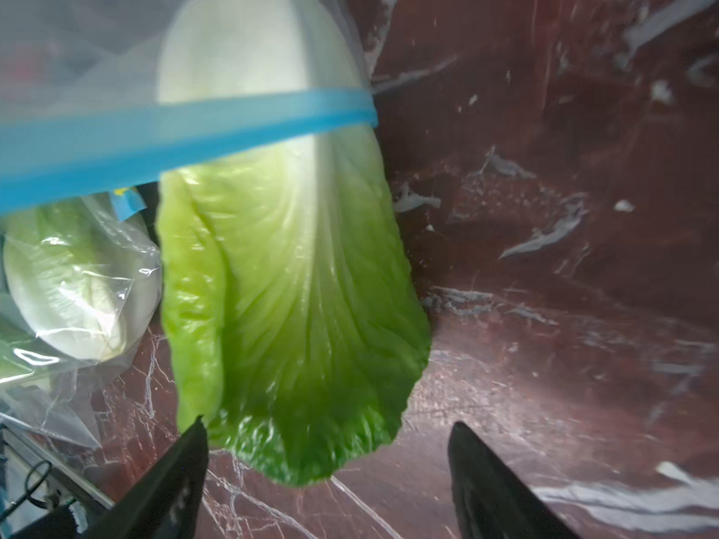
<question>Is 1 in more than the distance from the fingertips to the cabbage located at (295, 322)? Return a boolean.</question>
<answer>False</answer>
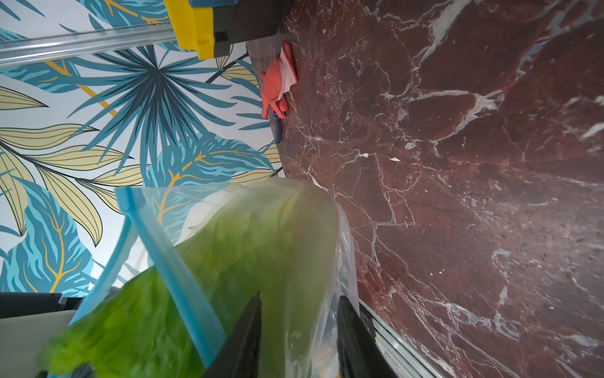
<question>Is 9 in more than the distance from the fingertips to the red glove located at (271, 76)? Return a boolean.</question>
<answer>False</answer>
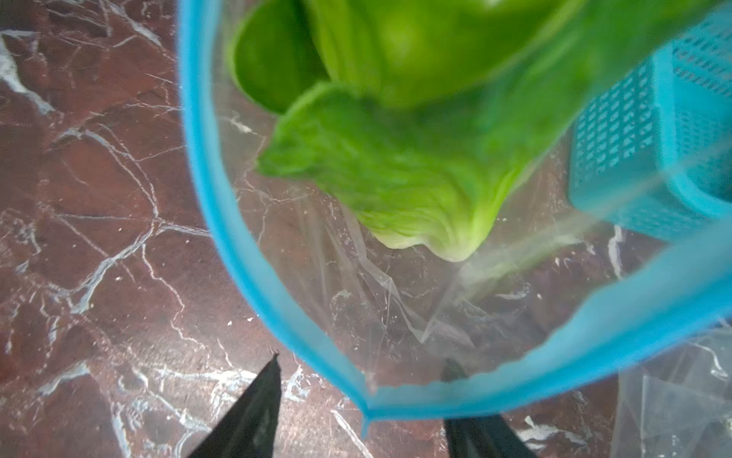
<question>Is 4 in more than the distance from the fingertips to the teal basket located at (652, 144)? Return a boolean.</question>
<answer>False</answer>
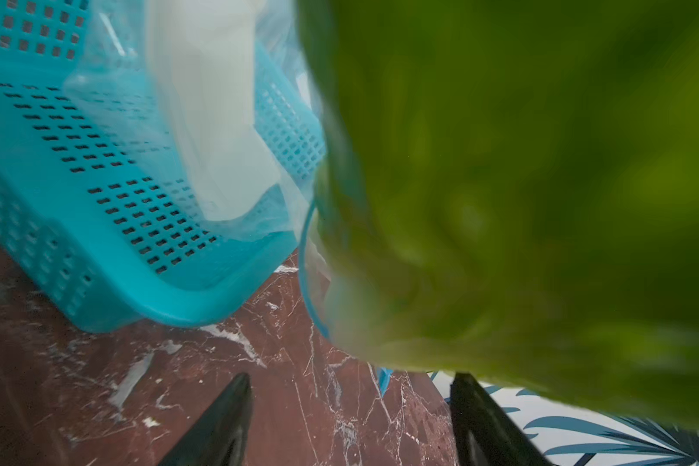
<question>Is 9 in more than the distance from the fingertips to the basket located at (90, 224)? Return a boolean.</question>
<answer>True</answer>
